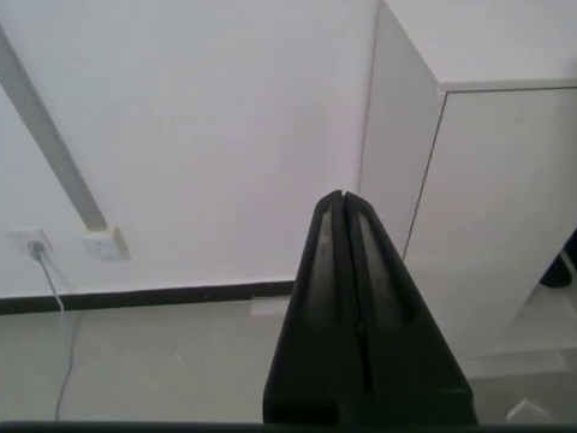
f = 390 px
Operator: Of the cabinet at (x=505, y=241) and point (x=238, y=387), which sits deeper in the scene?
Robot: Point (x=238, y=387)
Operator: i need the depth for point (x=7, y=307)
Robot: 1039 mm
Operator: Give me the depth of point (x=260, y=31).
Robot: 584 mm
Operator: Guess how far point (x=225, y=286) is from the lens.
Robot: 999 mm
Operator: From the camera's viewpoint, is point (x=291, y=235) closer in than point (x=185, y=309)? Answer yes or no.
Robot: Yes
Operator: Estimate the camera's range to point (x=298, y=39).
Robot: 591 mm
